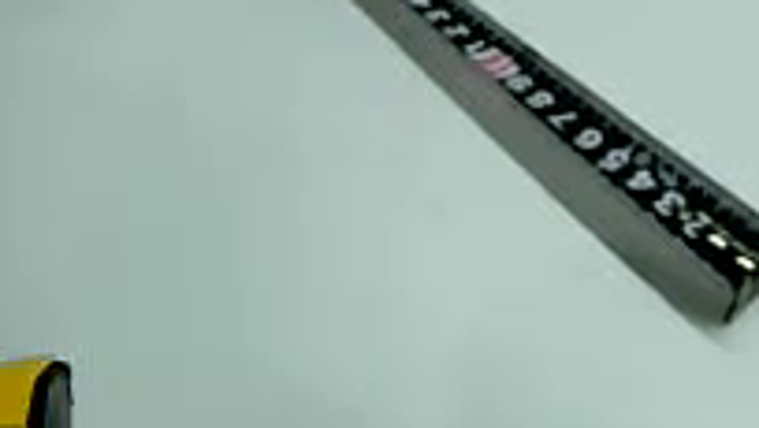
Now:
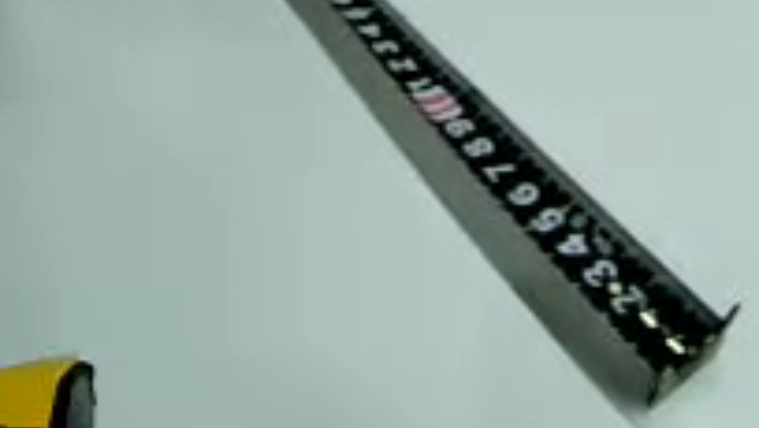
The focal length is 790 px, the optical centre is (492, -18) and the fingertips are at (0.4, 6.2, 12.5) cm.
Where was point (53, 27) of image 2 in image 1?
[96, 17]
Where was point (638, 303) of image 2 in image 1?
[707, 227]
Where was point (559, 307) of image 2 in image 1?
[628, 241]
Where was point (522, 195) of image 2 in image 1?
[587, 139]
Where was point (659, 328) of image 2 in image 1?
[729, 247]
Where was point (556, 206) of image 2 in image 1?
[620, 147]
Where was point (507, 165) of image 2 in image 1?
[570, 113]
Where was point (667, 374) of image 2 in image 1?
[745, 287]
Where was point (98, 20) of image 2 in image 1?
[142, 8]
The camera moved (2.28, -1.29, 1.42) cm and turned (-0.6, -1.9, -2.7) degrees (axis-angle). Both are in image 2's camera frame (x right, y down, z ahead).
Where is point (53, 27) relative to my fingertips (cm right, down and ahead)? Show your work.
Match in image 1: (96, 17)
Lens distortion: too large to triangulate
Estimated depth ~ 26.4 cm
Right of the camera ~ -16.5 cm
Down from the camera ~ 1.7 cm
Offset = (right, down, depth) - fingertips = (-16.5, 1.7, 26.4) - (0.4, 6.2, 12.5) = (-16.9, -4.5, 13.9) cm
If I closed now, would that point be between the fingertips? no
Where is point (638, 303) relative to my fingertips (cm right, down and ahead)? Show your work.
Match in image 1: (707, 227)
Lens distortion: large, but it mostly cancels out here
Without the rotation = (707, 227) rotated by (0.6, 1.9, 2.7) degrees = (723, 231)
Shift in x = 723 - 638 = 85 px
Pixels from centre = 723 - 492 = 231 px
Depth = (focal length * move right - pixels from centre * move ahead) / shift = (790 * 2.28 - 231 * 1.42) / 85 = (1801.2 - 328.02) / 85 = 1473.18 / 85 = 17.3 cm
Right of the camera ~ 3.4 cm
Down from the camera ~ 7.6 cm
Offset = (right, down, depth) - fingertips = (3.4, 7.6, 17.3) - (0.4, 6.2, 12.5) = (3.0, 1.4, 4.8) cm
If I closed now, would that point be between the fingertips? no
